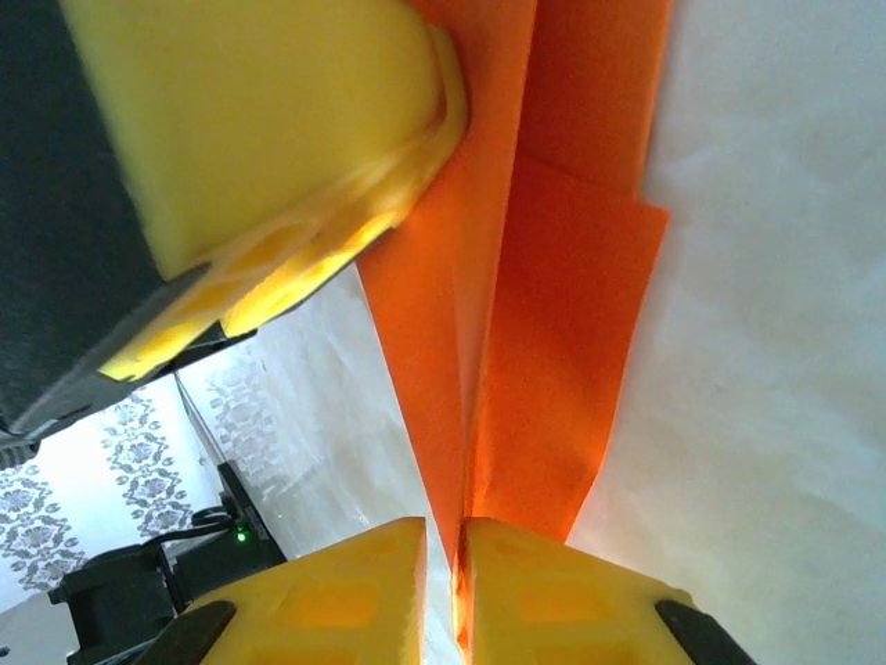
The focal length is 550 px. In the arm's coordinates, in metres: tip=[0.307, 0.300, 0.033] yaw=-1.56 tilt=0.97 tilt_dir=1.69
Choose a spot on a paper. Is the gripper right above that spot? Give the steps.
Paper: pixel (554, 347)
Going straight down, the gripper lands at: (511, 506)
Offset right in the image ≈ 0.001 m
Offset up in the image ≈ 0.034 m
Image right, in the arm's axes = (cos(yaw), sin(yaw)) = (cos(-1.56), sin(-1.56)) = (0.011, -1.000)
Image up, in the arm's axes = (-sin(yaw), cos(yaw)) = (1.000, 0.011)
Move = offset right × image right + offset up × image up = 0.001 × (0.011, -1.000) + 0.034 × (1.000, 0.011) = (0.034, -0.001) m
Goal = tip + move = (0.307, 0.300) + (0.034, -0.001) = (0.341, 0.299) m
Distance to move = √(0.034² + (-0.001)²) = 0.034 m
Lined up (within 0.02 m)? 0.034 ≥ 0.02, so no
